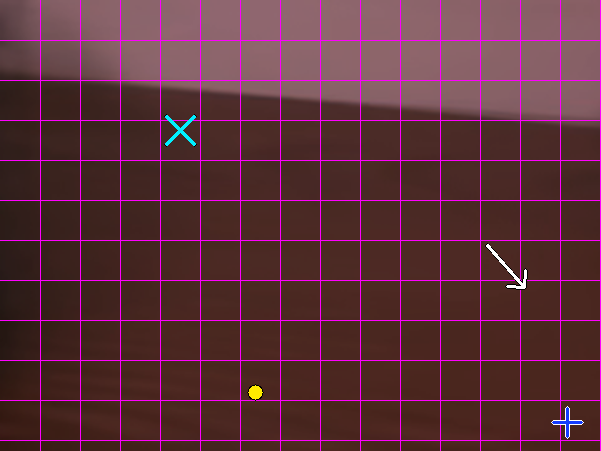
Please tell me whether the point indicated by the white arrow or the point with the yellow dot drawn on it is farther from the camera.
the point indicated by the white arrow
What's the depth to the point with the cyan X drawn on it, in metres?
about 0.557 meters
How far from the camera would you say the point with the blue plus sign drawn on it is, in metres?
about 0.343 meters
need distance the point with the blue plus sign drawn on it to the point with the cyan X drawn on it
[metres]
about 0.326 meters
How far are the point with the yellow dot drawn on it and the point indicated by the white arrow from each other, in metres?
about 0.162 meters
